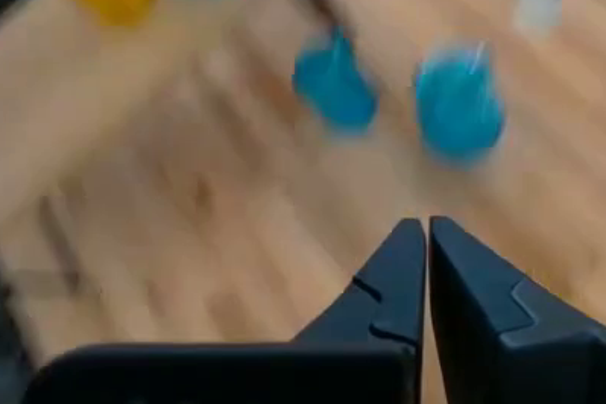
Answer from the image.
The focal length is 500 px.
Operator: In the real world, how wide is the blue vase at 331,85?
Robot: roughly 5.5 cm
Operator: Please tell me the depth of the blue vase at 331,85 as seen from the camera.
Robot: roughly 44.3 cm
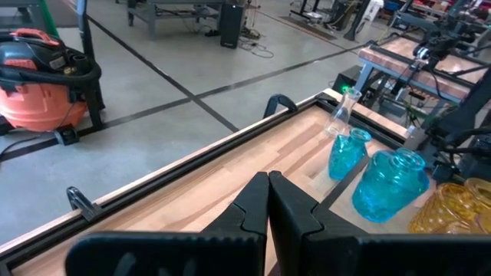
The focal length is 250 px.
Operator: Please tell me the depth of the orange vacuum at 50,75 as seen from the camera.
Robot: roughly 136.8 cm
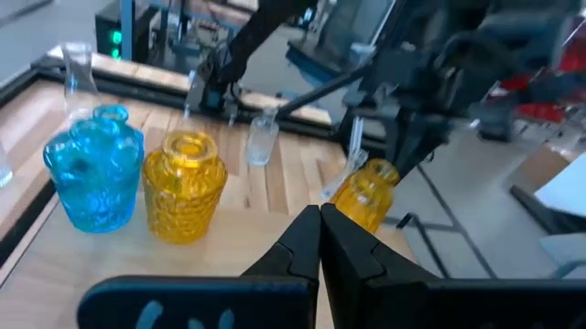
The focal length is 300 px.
Operator: Please tell me the depth of the yellow vase at 184,168 as seen from the camera.
Robot: roughly 25.2 cm
